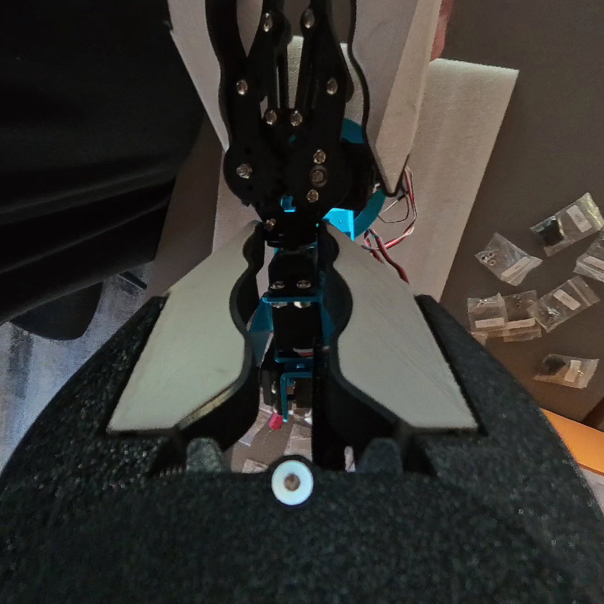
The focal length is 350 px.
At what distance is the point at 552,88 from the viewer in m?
0.313

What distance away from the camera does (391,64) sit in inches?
3.63

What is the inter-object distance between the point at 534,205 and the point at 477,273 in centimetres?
9.0

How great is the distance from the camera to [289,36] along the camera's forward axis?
11.6 centimetres

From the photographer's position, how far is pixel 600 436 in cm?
45.3

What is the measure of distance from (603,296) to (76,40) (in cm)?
53.1

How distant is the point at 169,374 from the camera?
7.4 cm

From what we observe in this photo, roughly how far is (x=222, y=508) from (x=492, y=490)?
0.135 ft

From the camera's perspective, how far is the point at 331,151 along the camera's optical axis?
0.390 ft

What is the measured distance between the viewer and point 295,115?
4.69 inches

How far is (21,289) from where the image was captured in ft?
0.908

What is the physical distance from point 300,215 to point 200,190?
309 mm

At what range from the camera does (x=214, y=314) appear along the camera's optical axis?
0.088 meters

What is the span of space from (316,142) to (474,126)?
29.8cm

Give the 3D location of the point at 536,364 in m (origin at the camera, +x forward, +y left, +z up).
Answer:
(0.439, -0.284, -0.071)

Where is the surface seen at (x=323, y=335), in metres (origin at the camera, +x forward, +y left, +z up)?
(0.139, -0.008, -0.012)

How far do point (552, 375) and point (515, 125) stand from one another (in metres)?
0.297

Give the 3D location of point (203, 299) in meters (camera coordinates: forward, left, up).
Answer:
(0.092, 0.026, 0.001)
